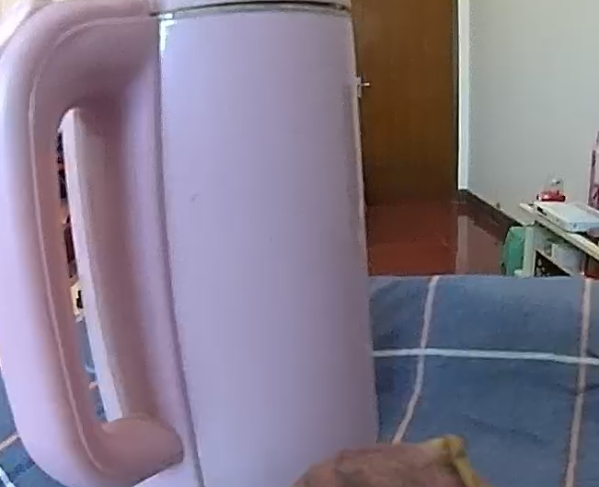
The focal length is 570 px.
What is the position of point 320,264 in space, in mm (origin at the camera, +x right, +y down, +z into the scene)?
(8, 8, 215)

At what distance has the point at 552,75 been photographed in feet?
8.87

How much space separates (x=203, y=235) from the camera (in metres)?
0.19

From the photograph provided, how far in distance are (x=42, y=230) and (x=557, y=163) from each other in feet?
9.59

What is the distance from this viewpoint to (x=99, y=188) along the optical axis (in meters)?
0.19

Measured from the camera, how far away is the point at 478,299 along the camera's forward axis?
302mm

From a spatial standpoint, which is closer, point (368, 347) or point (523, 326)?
point (368, 347)

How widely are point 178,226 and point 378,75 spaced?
13.681ft

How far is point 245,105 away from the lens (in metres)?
0.18

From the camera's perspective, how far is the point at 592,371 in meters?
0.25

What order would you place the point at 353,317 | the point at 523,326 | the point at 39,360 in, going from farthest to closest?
the point at 523,326, the point at 353,317, the point at 39,360

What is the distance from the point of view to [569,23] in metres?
2.46

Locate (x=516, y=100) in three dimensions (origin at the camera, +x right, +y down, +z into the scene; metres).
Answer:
(1.269, -0.919, 3.197)

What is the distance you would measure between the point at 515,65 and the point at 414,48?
1063mm

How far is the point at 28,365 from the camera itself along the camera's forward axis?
14.6cm

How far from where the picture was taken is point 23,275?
0.461 feet

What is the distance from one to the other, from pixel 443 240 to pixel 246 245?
3288 mm

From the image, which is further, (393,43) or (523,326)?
(393,43)

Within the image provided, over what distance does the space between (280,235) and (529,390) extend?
0.16 m

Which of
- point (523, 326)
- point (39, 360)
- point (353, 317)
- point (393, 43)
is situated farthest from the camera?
point (393, 43)

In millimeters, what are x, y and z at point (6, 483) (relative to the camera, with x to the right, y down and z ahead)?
(-147, 105, 230)

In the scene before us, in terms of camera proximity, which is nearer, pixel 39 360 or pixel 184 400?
pixel 39 360

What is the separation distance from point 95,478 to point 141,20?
0.470ft
